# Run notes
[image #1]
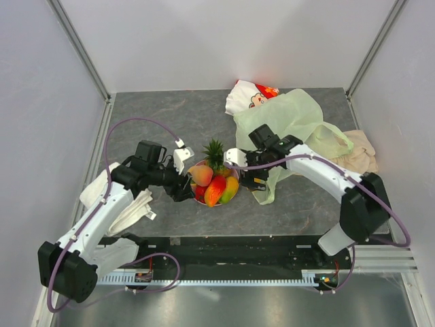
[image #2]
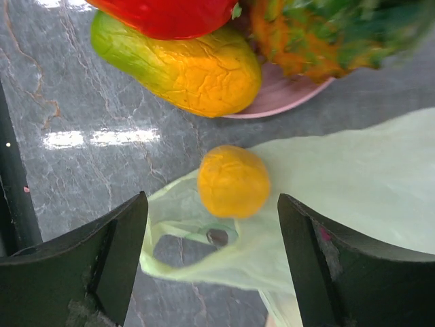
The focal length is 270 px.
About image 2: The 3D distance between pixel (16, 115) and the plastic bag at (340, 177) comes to 11.9in.
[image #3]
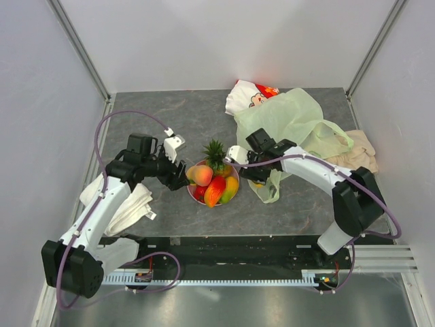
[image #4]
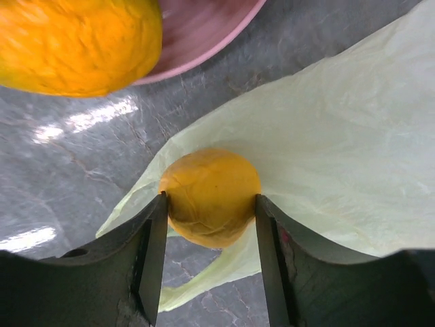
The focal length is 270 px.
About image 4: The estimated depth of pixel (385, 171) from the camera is 8.3in.
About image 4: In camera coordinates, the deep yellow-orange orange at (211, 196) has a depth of 5.5in.
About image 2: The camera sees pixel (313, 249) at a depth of 3.8in.
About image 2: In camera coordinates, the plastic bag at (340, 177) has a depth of 10.3in.
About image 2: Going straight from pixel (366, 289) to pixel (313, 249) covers 1.3in.
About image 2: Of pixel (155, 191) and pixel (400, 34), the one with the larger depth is pixel (155, 191).
